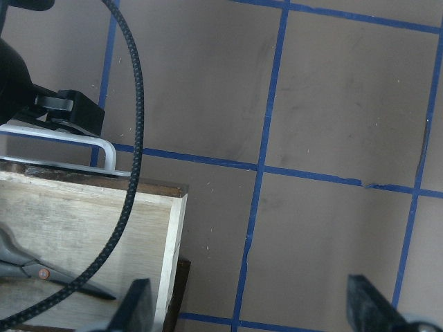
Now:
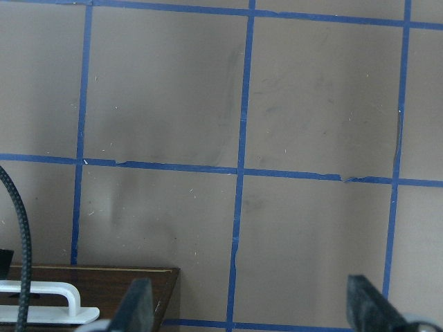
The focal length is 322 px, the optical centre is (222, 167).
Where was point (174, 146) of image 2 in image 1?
[195, 137]
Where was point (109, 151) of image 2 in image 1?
[127, 137]
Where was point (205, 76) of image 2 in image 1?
[233, 67]
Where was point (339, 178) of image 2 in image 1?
[360, 184]
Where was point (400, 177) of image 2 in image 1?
[421, 187]
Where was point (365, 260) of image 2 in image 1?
[378, 268]
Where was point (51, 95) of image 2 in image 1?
[72, 73]
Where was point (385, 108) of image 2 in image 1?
[413, 116]
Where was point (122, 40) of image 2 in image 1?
[150, 22]
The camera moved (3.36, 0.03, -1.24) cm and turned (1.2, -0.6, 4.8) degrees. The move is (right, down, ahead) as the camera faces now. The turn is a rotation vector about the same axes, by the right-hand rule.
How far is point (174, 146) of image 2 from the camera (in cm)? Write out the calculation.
Same point in image 1: (195, 137)
Lens distortion: small
Without the rotation = (195, 137) rotated by (-1.2, 0.6, -4.8) degrees = (196, 146)
Shift in x = 196 - 174 = 22 px
Pixels from centre = 196 - 222 = -26 px
Depth = (focal length * move right - pixels from centre * move ahead) / shift = (322 * 3.36 - (-26) * (-1.24)) / 22 = (1081.92 - 32.24) / 22 = 1049.68 / 22 = 47.7 cm
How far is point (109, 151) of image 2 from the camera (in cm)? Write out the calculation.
Same point in image 1: (127, 137)
Lens distortion: small
Without the rotation = (127, 137) rotated by (-1.2, 0.6, -4.8) degrees = (129, 152)
Shift in x = 129 - 109 = 20 px
Pixels from centre = 129 - 222 = -93 px
Depth = (focal length * move right - pixels from centre * move ahead) / shift = (322 * 3.36 - (-93) * (-1.24)) / 20 = (1081.92 - 115.32) / 20 = 966.6 / 20 = 48.3 cm
